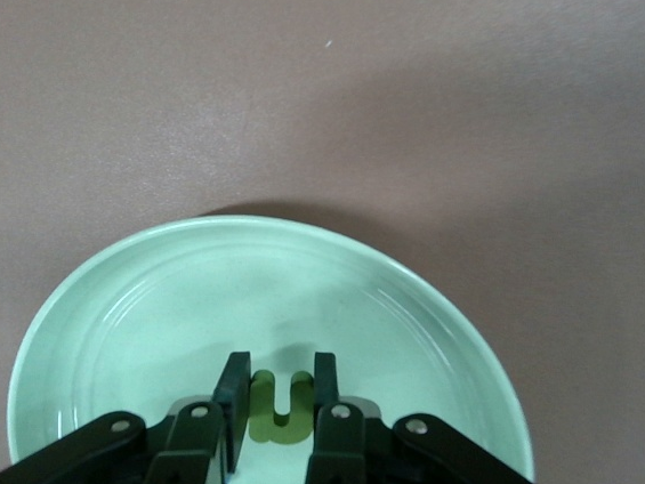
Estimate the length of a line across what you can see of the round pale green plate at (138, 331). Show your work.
Physical span ≈ 16.5 cm
Edges: (26, 334), (490, 350)
Apparent span = √((490 − 26)² + (350 − 334)²) = 464 px
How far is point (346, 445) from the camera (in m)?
0.101
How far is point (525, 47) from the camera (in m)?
0.151
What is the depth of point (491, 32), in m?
0.151
